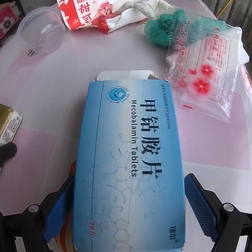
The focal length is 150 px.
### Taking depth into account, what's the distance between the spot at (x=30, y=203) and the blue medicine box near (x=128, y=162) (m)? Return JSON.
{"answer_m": 0.106}

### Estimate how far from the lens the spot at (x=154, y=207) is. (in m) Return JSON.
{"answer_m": 0.074}

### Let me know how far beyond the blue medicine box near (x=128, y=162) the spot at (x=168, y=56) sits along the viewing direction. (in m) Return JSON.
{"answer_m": 0.073}

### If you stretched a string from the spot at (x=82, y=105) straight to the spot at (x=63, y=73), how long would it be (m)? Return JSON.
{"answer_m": 0.065}

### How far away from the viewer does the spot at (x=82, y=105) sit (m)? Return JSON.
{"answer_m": 0.152}

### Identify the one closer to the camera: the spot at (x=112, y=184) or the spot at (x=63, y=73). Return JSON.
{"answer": "spot at (x=112, y=184)"}

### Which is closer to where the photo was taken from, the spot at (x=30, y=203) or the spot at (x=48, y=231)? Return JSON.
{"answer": "spot at (x=48, y=231)"}

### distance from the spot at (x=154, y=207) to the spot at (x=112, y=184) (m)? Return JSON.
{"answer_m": 0.028}

